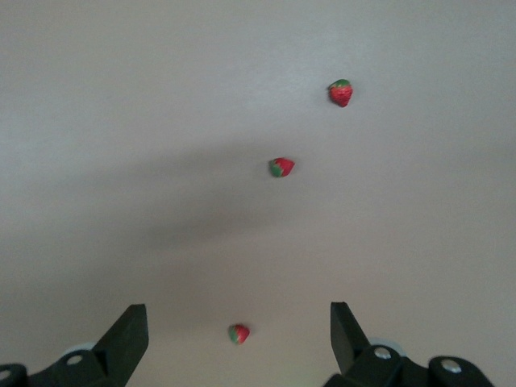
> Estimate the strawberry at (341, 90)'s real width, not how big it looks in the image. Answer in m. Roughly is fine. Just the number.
0.03
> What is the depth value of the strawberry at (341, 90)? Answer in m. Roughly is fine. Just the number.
0.45
